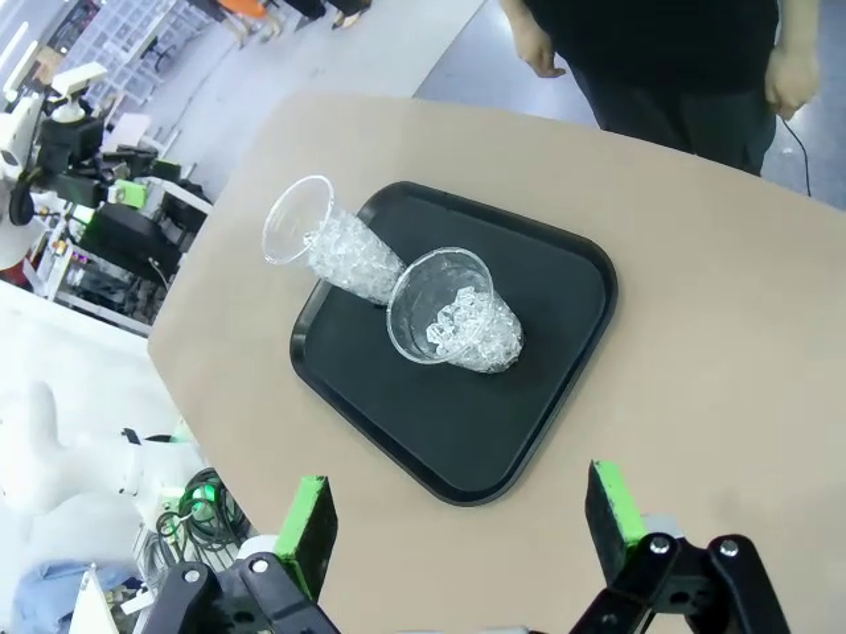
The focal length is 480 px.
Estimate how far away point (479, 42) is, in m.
2.00
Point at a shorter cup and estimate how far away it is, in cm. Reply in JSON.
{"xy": [464, 325], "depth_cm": 37.3}
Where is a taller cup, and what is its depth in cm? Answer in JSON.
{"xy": [325, 245], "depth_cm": 42.2}
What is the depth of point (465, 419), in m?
0.44
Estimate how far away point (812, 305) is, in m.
0.27
